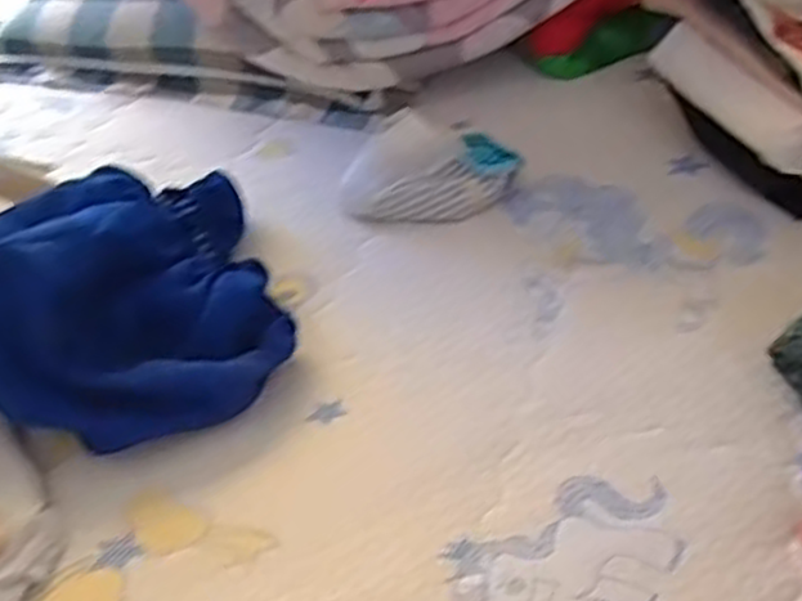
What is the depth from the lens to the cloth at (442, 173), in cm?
80.8
